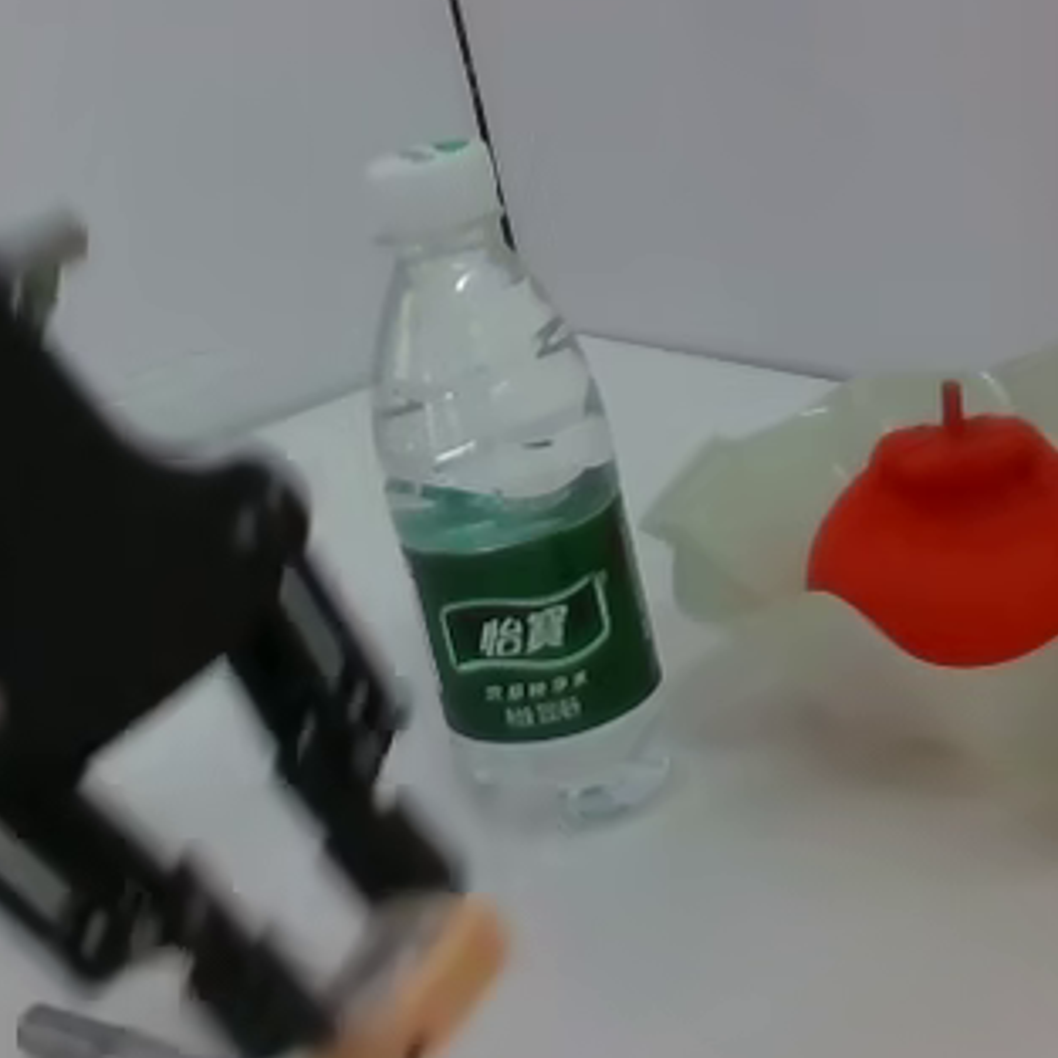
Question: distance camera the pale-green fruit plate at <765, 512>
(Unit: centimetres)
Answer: 60.2 centimetres

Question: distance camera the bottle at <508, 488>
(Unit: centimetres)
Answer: 49.9 centimetres

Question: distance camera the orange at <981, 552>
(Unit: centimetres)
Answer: 51.6 centimetres

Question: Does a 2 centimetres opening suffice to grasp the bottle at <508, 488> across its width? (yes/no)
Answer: no

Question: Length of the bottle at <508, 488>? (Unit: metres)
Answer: 0.179 metres

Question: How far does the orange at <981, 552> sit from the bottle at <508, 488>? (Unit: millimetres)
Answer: 122 millimetres

